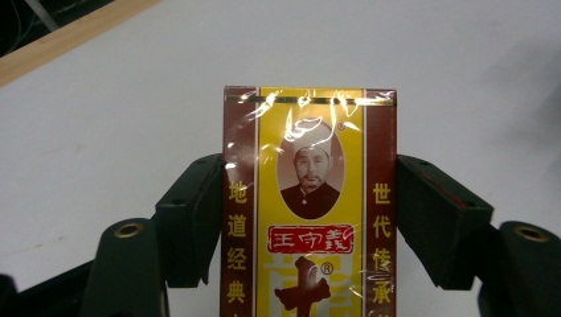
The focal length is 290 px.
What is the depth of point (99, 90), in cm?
24.4
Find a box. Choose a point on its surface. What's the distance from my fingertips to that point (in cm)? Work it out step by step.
Where the fingertips would meet: pixel (305, 177), depth ≈ 11.4 cm
Box: pixel (308, 149), depth ≈ 8.9 cm
Ahead = object depth - fingertip depth = 8.9 - 11.4 = -2.5 cm
Right of the fingertips ≈ -0.1 cm
Down from the fingertips ≈ -1.0 cm
Distance = sqrt(ahead^2 + right^2 + down^2) = sqrt((-2.5)^2 + (-0.1)^2 + (-1.0)^2) = 2.7 cm
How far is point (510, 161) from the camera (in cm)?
17.8
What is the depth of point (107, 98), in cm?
23.8
